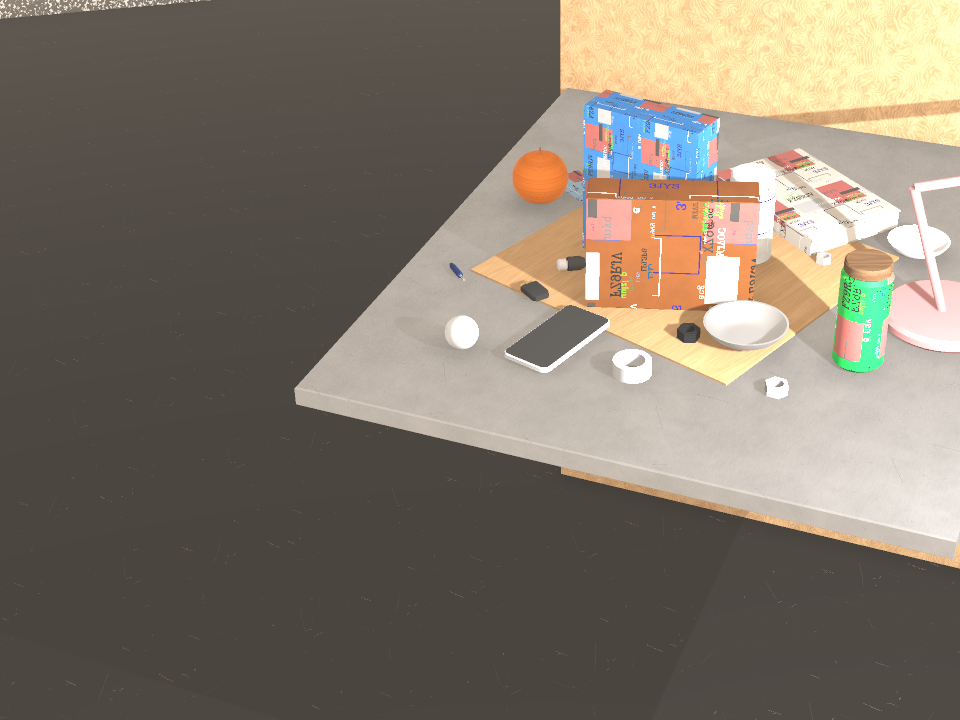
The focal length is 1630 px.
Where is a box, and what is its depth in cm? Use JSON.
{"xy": [670, 243], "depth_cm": 206.6}
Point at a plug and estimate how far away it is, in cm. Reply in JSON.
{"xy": [571, 263], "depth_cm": 219.7}
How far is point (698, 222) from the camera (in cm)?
204.5
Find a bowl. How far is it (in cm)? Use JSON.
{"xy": [746, 324], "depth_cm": 207.9}
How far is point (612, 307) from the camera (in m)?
2.13
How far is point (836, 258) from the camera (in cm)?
221.8
